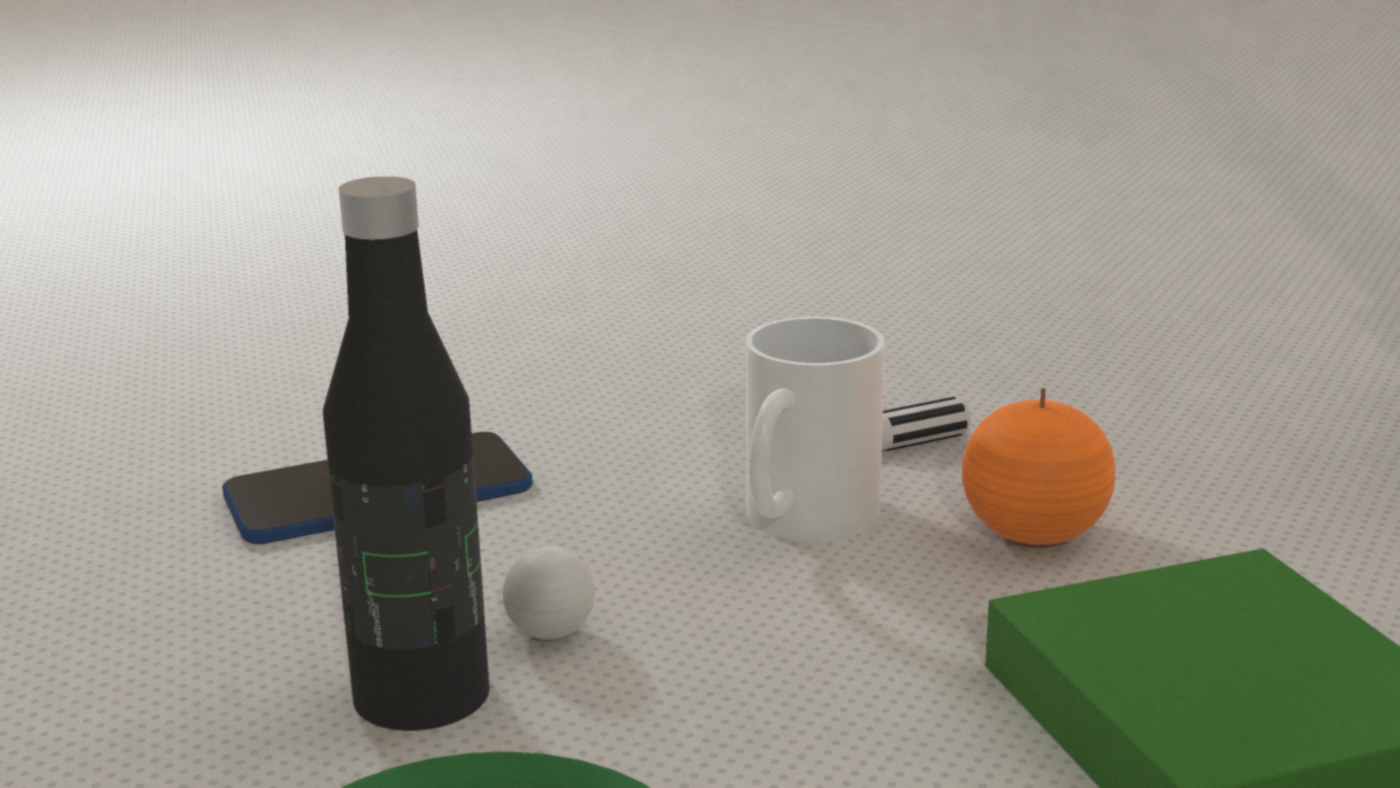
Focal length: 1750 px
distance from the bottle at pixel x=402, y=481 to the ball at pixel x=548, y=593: 11.6 centimeters
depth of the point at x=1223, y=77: 191.3 centimeters
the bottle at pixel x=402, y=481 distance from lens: 70.4 centimeters
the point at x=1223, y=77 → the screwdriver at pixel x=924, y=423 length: 107.2 centimeters
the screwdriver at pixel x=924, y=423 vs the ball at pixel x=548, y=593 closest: The ball
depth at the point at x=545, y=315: 123.3 centimeters
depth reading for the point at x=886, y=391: 109.3 centimeters
